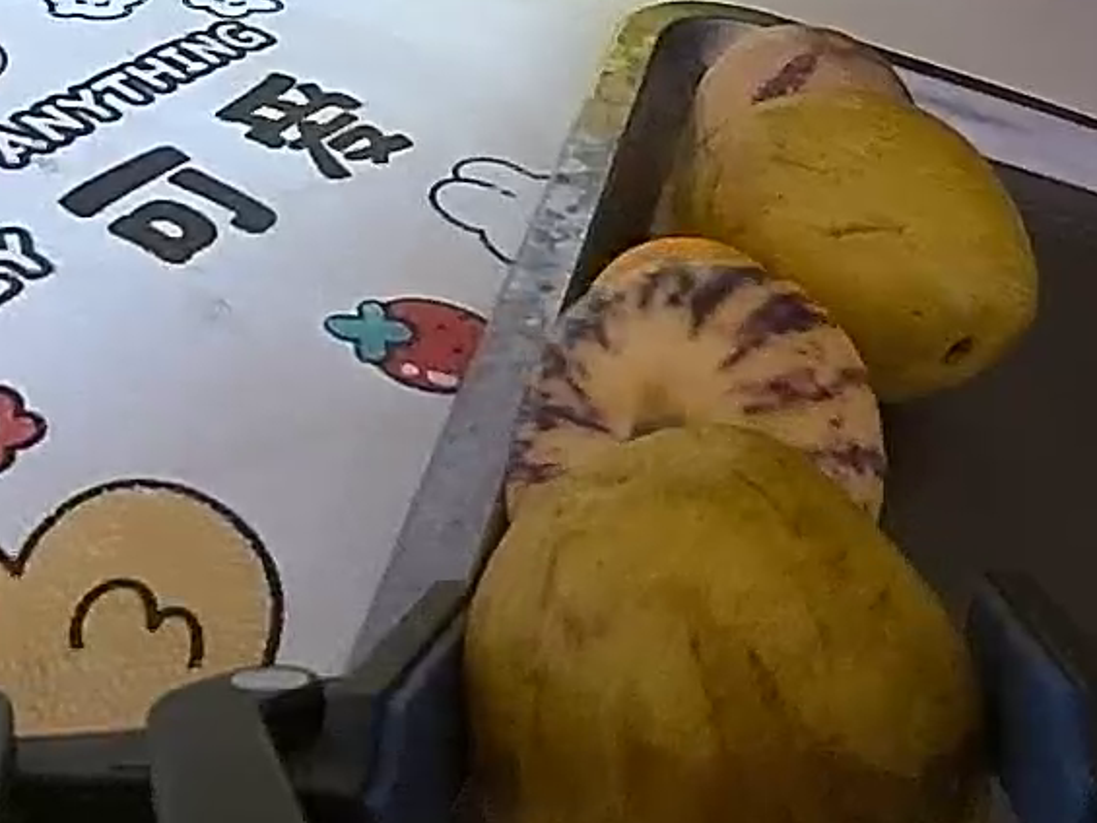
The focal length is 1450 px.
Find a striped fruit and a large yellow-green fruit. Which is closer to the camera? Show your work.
Striped fruit: pixel (696, 367), depth ≈ 17.3 cm
Large yellow-green fruit: pixel (729, 717), depth ≈ 11.3 cm
Compare the depths: 11.3 < 17.3
Closer: large yellow-green fruit
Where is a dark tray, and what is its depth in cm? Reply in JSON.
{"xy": [1074, 455], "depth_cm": 27.2}
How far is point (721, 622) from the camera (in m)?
0.12
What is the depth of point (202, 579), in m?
0.18
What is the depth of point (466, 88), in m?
0.32
